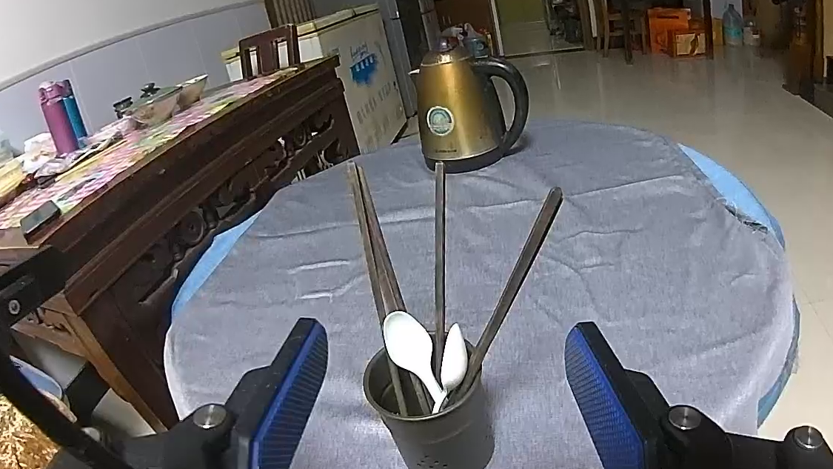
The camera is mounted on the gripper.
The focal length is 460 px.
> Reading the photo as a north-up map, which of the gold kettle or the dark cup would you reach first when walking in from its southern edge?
the dark cup
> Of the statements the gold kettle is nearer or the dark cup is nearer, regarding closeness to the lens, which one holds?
the dark cup is nearer
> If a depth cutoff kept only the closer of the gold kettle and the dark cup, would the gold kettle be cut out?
yes
